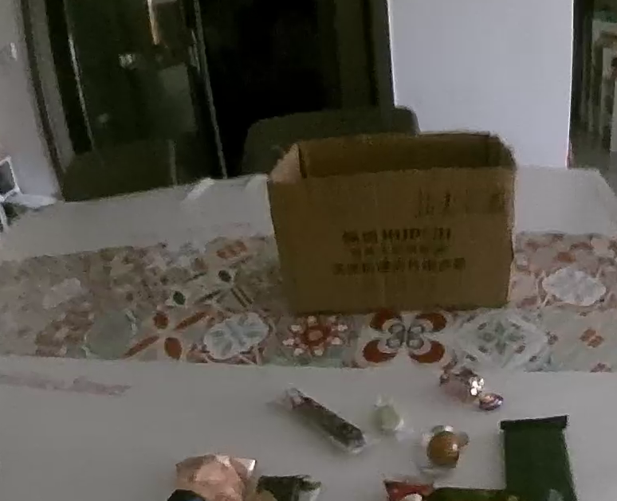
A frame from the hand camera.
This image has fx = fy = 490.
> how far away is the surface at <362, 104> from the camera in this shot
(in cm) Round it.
176 cm.
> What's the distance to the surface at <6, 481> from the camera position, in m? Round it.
0.37 m.
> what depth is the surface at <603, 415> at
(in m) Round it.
0.32 m.
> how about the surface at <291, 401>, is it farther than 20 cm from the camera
Yep.
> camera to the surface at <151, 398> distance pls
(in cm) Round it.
44 cm.
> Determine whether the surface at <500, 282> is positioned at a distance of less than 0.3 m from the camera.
Nope.
